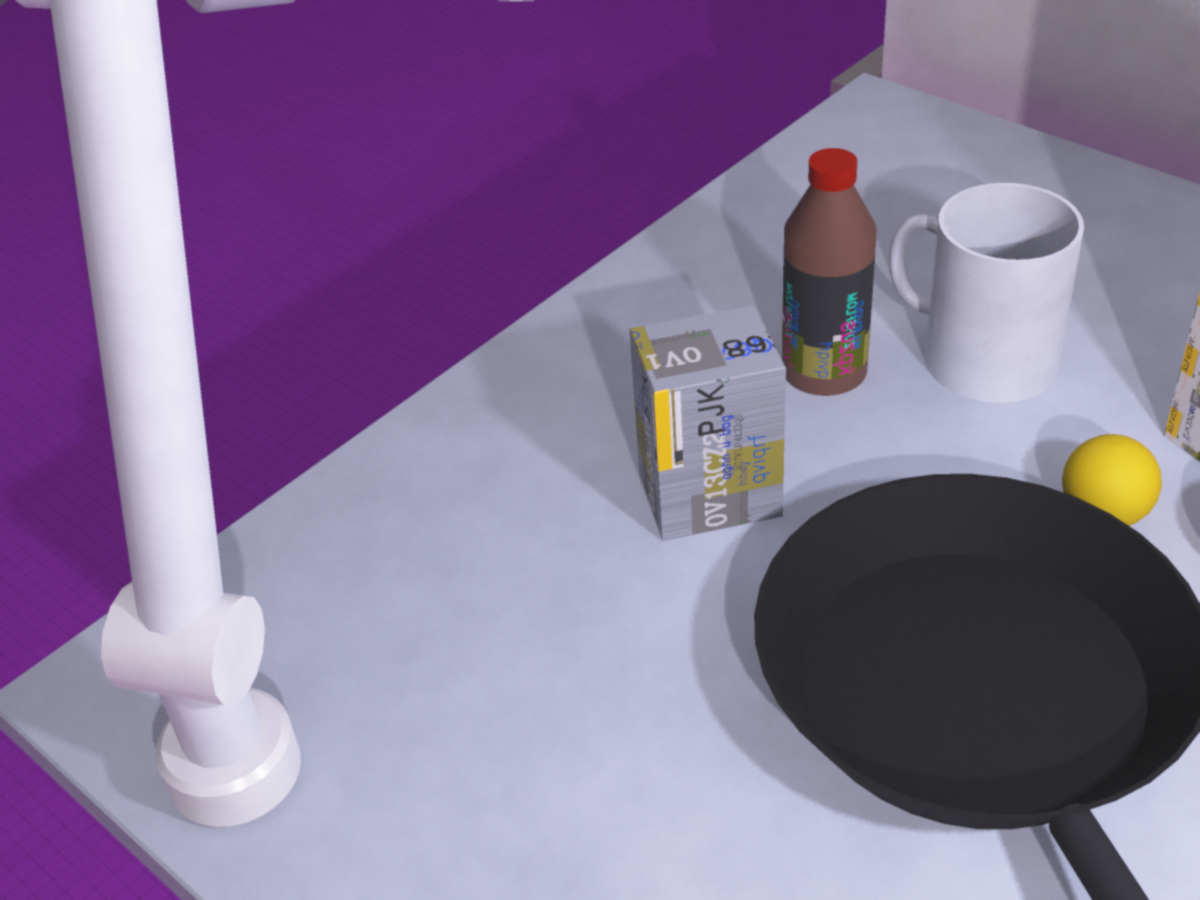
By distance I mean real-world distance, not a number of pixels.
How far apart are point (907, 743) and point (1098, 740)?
0.10 m

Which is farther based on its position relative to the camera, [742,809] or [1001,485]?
[1001,485]

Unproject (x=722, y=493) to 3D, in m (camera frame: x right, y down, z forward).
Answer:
(0.074, 0.026, 0.913)

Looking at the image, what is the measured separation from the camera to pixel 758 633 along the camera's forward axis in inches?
31.98

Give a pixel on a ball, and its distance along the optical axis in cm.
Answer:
[1114,476], 87.5 cm

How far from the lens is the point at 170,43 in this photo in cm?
331.0

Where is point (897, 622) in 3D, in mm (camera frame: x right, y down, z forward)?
(171, 99, 865)

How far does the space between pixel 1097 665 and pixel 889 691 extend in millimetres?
117

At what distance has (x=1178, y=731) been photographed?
76.1cm

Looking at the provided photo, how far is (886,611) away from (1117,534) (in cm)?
13.7

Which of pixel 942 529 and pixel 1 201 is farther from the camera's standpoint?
pixel 1 201

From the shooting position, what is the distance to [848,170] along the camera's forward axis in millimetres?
921

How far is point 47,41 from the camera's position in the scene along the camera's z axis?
3.36 m

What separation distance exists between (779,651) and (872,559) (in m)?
0.10

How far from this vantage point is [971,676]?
832 mm

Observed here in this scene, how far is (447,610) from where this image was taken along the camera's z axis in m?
0.90

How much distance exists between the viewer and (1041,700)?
0.82 m

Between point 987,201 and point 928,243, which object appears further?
point 928,243

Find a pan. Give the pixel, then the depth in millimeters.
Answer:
(986, 656), 842 millimeters
